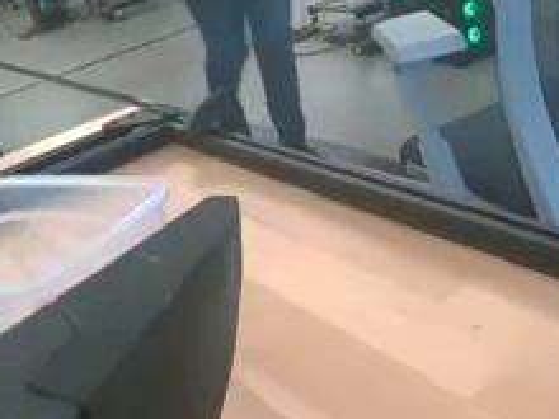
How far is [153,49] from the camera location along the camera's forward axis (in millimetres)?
4619

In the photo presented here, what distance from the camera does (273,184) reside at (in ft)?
2.250

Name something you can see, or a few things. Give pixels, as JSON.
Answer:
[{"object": "tupperware", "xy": [11, 232]}]

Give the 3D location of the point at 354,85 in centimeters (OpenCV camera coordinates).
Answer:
(36.1, -59.8, 387.2)

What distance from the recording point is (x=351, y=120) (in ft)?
11.262

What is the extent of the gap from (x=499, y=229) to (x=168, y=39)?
14.317 feet

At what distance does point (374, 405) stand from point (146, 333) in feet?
1.121

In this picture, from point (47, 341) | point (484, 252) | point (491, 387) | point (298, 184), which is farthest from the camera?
point (298, 184)

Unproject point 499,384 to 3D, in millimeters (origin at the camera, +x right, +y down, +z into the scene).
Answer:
(103, 80, 387)

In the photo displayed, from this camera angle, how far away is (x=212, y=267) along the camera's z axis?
90 mm

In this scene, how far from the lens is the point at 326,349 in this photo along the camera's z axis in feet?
1.477

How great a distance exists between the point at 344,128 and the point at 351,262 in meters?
2.891

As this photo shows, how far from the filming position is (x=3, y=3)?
4.842 meters

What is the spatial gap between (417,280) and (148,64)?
3.970 metres

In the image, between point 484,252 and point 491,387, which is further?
point 484,252

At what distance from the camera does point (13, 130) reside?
12.211 ft

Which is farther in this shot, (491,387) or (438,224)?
(438,224)

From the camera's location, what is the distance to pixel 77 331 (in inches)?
2.82
